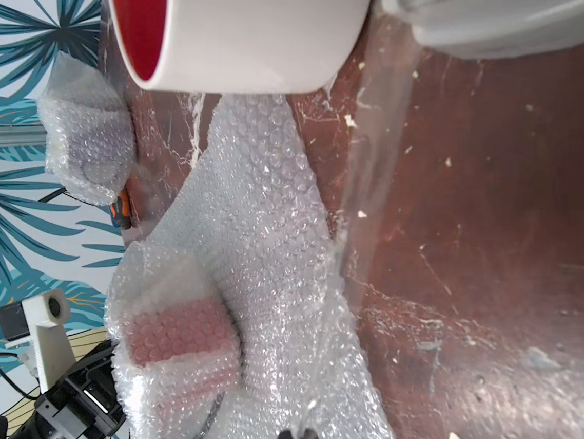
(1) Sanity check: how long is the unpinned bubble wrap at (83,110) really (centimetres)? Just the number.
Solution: 20.1
